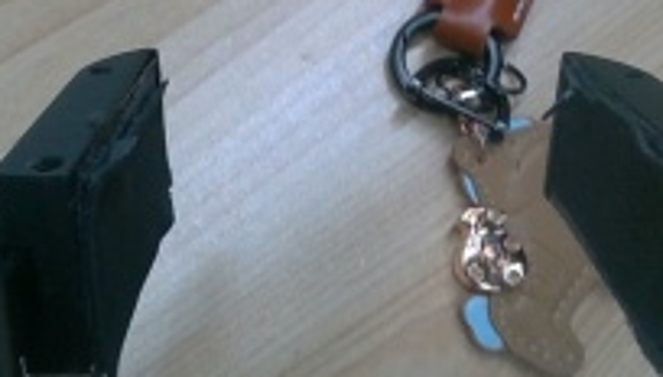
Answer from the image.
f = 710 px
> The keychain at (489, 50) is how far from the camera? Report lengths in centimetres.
17.4 cm.
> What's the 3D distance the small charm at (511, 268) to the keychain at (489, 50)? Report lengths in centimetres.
5.3 cm.
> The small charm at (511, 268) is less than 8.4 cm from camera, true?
No.
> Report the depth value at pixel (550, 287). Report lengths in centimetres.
16.4 cm.
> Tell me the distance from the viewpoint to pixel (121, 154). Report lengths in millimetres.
85 mm.
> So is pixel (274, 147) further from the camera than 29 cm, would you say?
No.
